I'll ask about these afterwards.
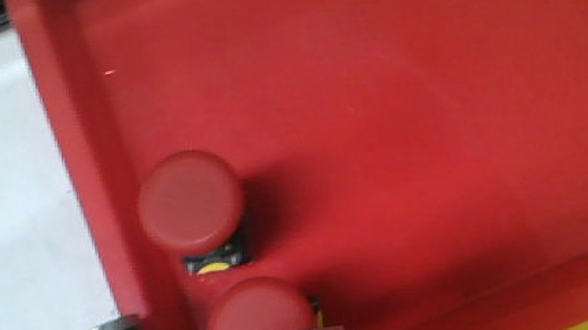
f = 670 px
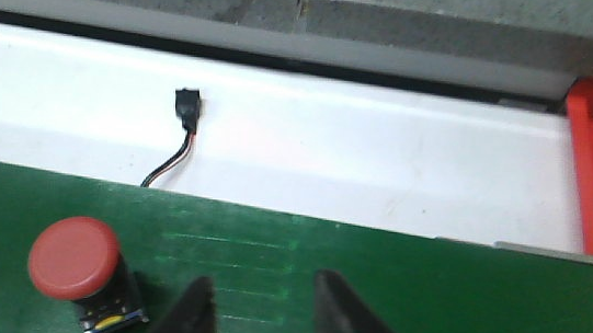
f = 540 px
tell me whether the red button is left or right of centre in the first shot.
left
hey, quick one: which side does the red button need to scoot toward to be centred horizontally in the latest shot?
right
